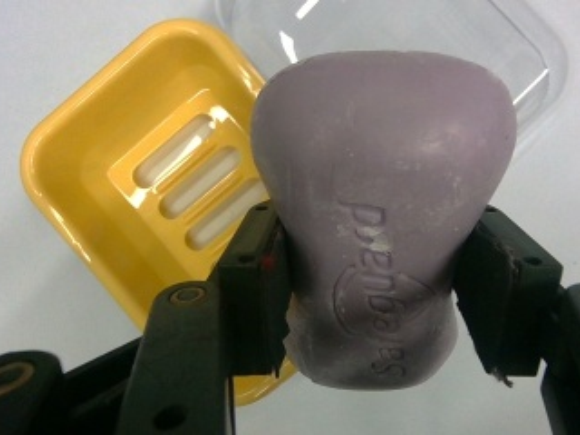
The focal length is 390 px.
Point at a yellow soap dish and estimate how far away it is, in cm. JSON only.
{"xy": [144, 187], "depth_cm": 16.7}
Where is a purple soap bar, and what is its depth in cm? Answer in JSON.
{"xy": [385, 125], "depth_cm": 6.7}
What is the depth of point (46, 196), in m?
0.14
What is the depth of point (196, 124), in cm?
16.5
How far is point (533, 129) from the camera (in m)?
0.17
